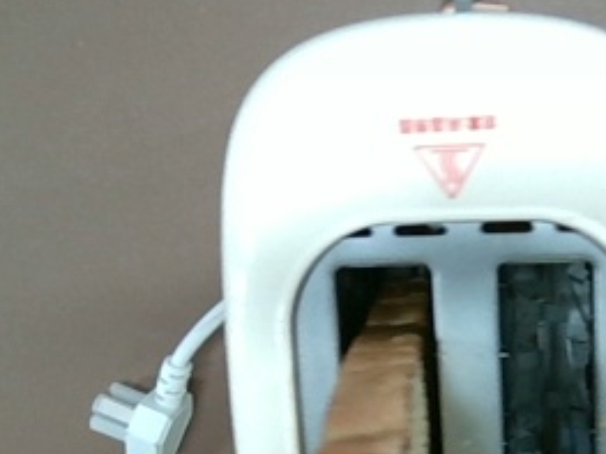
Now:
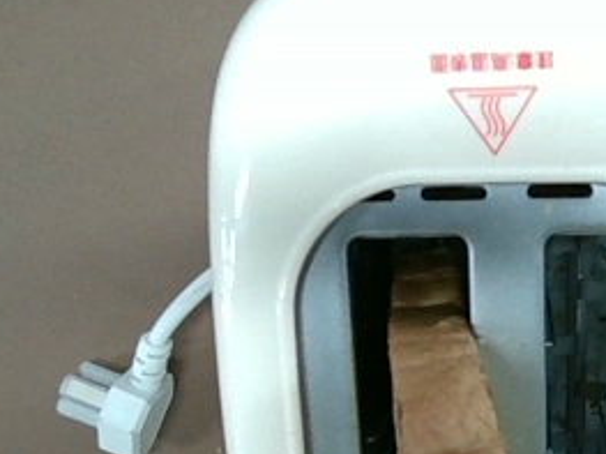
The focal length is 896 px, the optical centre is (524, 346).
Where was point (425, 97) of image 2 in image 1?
[395, 154]
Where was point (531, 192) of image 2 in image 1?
[483, 228]
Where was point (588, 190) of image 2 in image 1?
[530, 226]
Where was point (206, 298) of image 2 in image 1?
[220, 325]
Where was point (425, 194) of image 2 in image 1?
[397, 231]
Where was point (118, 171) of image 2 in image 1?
[146, 214]
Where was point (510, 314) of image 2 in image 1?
[468, 330]
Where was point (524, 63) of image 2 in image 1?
[473, 125]
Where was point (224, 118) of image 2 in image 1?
[234, 172]
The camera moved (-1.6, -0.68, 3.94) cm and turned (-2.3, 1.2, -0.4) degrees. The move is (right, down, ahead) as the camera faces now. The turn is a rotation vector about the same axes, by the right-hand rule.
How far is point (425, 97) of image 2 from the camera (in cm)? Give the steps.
Same point in image 1: (395, 154)
Lens distortion: small
With the camera's turn undone = (395, 154) rotated by (2.3, -1.2, 0.4) degrees = (376, 114)
Parallax in x = 376 − 425 = -49 px
Pixels from centre = 376 − 524 = -148 px
Depth = (focal length × move right − pixels from centre × move ahead) ÷ parallax = (896 × (-1.6) − (-148) × 3.94) ÷ (-49) = (-1433.6 − (-583.12)) ÷ (-49) = -850.48 ÷ (-49) = 17.4 cm
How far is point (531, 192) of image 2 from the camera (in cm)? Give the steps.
Same point in image 1: (483, 228)
Lens distortion: small
With the camera's turn undone = (483, 228) rotated by (2.3, -1.2, 0.4) degrees = (465, 191)
Parallax in x = 465 − 531 = -66 px
Pixels from centre = 465 − 524 = -59 px
Depth = (focal length × move right − pixels from centre × move ahead) ÷ parallax = (896 × (-1.6) − (-59) × 3.94) ÷ (-66) = (-1433.6 − (-232.46)) ÷ (-66) = -1201.14 ÷ (-66) = 18.2 cm
